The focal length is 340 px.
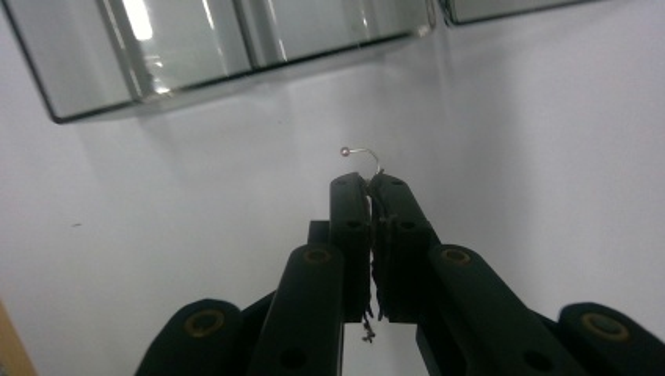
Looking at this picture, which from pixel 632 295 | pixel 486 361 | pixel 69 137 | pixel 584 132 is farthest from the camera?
pixel 632 295

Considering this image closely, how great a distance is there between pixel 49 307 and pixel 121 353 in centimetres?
4.0

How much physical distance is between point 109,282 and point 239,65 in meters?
0.119

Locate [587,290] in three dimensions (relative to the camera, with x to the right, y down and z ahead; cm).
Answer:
(14.4, 5.8, 19.0)

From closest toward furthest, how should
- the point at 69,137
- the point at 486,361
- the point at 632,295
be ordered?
the point at 486,361
the point at 69,137
the point at 632,295

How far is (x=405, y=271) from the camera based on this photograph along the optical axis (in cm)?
7.7

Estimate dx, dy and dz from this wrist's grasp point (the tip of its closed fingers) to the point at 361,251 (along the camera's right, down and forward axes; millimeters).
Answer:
(-2, 8, -36)

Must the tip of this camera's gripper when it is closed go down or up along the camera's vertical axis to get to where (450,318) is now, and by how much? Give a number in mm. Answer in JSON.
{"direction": "down", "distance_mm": 17}

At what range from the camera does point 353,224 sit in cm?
8.1

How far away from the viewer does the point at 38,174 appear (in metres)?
0.148

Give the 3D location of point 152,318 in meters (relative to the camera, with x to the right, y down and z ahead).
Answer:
(-0.088, 0.065, 0.167)

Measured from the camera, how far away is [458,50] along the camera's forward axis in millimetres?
154

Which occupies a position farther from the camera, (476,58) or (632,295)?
(632,295)

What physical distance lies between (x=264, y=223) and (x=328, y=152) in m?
0.045

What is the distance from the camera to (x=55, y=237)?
15.4 cm

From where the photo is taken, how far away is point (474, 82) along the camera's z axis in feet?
0.518

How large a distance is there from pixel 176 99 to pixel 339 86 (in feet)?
0.233

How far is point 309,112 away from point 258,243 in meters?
0.067

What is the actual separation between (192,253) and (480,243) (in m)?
0.144

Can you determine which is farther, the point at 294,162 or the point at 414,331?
the point at 414,331

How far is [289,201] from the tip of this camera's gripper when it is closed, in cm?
5.7

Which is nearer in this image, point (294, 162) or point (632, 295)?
point (294, 162)

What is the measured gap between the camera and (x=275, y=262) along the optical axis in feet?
0.548

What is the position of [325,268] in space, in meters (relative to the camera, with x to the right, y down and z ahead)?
(-0.001, 0.016, 0.068)

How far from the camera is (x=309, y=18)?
14.4 cm

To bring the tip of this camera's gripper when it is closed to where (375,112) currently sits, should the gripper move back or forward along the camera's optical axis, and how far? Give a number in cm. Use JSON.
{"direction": "forward", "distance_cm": 4.4}

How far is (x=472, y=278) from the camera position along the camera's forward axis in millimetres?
66
